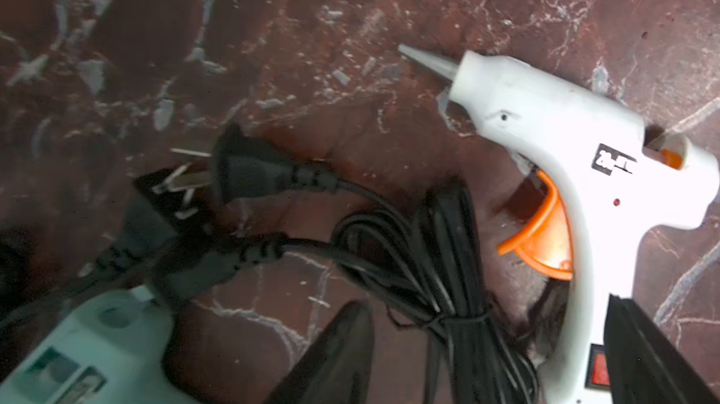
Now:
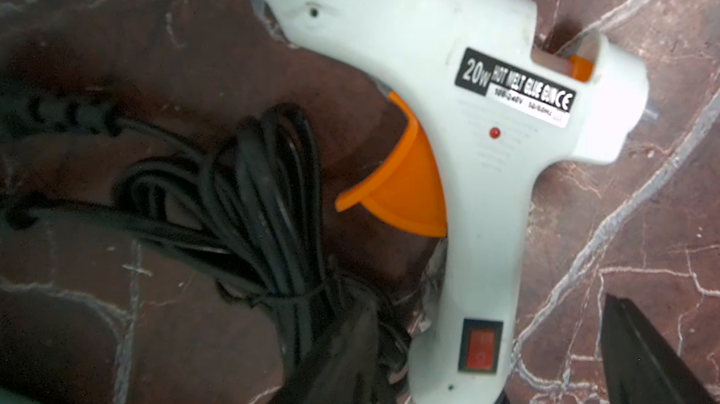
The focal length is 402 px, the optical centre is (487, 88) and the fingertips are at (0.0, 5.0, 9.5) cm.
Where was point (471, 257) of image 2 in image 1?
[595, 295]
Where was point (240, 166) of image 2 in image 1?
[438, 219]
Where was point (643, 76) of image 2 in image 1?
[716, 166]
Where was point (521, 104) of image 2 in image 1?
[635, 182]
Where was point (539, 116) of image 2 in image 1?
[647, 192]
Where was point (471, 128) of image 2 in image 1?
[600, 198]
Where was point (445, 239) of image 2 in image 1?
[570, 283]
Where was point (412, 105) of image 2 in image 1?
[558, 181]
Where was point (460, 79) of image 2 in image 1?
[594, 164]
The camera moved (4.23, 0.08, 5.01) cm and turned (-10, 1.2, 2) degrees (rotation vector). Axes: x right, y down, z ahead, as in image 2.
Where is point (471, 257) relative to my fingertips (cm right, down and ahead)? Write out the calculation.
Match in image 1: (595, 295)
Lens distortion: small
With the camera's turn undone = (595, 295) rotated by (10, -1.2, -2) degrees = (584, 209)
Parallax in x = 584 - 471 = 113 px
Pixels from centre = 584 - 487 = 97 px
Depth = (focal length * move right - pixels from centre * move ahead) / parallax = (402 * 4.23 - 97 * 5.01) / 113 = (1700.46 - 485.97) / 113 = 1214.49 / 113 = 10.7 cm
Right of the camera: about -0.4 cm
Down from the camera: about 4.2 cm
Offset = (right, down, depth) - fingertips = (-0.4, 4.2, 10.7) - (0.0, 5.0, 9.5) = (-0.4, -0.8, 1.2) cm
Between the fingers? maybe
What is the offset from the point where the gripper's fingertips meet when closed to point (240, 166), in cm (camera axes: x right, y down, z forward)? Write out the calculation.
Match in image 1: (438, 219)
Lens distortion: small
With the camera's turn undone = (438, 219) rotated by (10, -1.2, -2) degrees = (435, 147)
Parallax in x = 435 - 240 = 195 px
Pixels from centre = 435 - 487 = -52 px
Depth = (focal length * move right - pixels from centre * move ahead) / parallax = (402 * 4.23 - (-52) * 5.01) / 195 = (1700.46 - (-260.52)) / 195 = 1960.98 / 195 = 10.1 cm
Right of the camera = (x - centre x) * depth / focal length = (240 - 487) * 10.1 / 402 = -6.2 cm
Down from the camera = (y - centre y) * depth / focal length = (166 - 88) * 10.1 / 402 = 2.0 cm
Offset = (right, down, depth) - fingertips = (-6.2, 2.0, 10.1) - (0.0, 5.0, 9.5) = (-6.2, -3.0, 0.6) cm
Between the fingers? no
